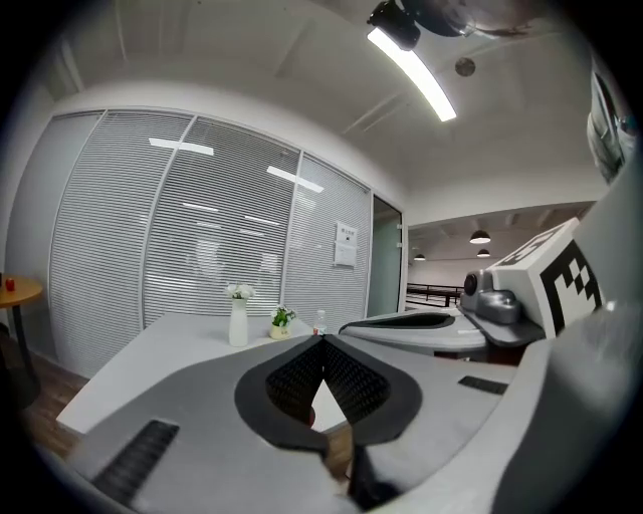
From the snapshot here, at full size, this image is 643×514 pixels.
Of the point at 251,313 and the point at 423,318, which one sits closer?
the point at 423,318

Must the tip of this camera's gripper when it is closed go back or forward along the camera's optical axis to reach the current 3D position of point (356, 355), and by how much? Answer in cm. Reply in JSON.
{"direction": "back", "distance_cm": 3.9}

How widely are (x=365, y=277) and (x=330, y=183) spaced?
1.243 metres

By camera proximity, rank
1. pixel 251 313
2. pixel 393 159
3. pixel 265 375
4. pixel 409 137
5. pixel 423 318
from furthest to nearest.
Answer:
pixel 393 159 > pixel 409 137 > pixel 251 313 > pixel 423 318 > pixel 265 375

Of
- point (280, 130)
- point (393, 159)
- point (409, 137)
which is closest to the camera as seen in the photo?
point (280, 130)

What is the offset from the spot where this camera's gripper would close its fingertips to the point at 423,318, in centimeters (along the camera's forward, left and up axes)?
(1.1, -8.7, -0.4)

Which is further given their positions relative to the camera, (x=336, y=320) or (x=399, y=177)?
(x=399, y=177)

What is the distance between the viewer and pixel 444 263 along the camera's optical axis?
154.31 inches

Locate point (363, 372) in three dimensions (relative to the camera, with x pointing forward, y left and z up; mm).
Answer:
(61, -19, -56)

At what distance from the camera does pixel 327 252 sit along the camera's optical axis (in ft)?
5.201

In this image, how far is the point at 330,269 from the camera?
5.244ft

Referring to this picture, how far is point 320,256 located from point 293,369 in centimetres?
147.1

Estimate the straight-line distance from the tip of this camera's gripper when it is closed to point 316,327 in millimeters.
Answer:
727

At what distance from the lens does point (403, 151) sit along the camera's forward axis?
2375 millimetres

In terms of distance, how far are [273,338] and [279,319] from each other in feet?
0.405

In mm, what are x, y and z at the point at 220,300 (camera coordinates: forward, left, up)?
(1005, 784, -331)

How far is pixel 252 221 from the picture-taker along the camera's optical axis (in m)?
1.173

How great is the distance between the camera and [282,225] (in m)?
1.321

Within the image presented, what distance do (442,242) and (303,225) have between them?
4.712 m

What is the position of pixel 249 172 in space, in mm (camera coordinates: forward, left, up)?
(1155, 648, 758)

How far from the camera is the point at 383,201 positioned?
223.3cm

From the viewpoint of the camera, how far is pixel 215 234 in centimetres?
100.8

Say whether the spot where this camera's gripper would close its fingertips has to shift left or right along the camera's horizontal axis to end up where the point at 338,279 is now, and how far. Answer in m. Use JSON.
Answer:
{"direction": "right", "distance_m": 0.159}

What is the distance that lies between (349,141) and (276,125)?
1081 mm

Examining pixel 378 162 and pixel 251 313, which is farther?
pixel 378 162

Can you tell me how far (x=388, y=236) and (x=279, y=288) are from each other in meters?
2.227

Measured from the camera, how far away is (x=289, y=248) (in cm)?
135.2
